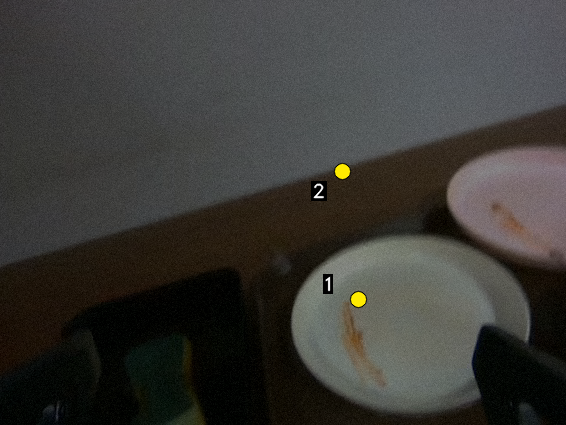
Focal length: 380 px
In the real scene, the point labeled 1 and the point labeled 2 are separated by 29.5 cm, point to point.
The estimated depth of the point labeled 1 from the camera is 36.4 cm.
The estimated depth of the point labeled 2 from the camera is 61.8 cm.
